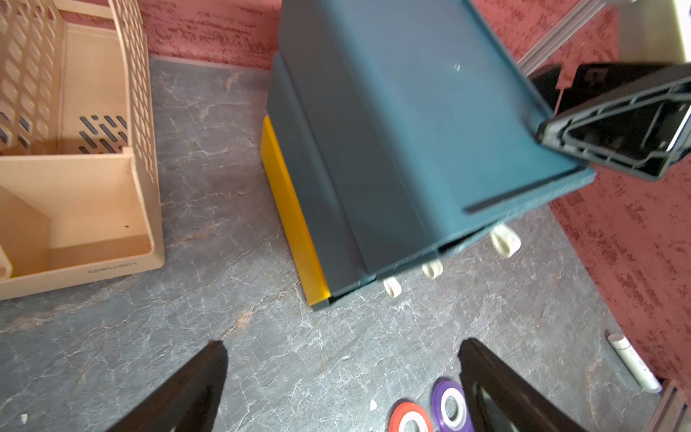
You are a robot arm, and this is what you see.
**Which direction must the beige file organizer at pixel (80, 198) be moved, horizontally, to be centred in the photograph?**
Right.

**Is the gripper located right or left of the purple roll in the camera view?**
Left.

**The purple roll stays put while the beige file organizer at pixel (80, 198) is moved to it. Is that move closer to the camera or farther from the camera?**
Farther.

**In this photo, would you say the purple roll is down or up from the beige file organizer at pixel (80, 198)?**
Down.

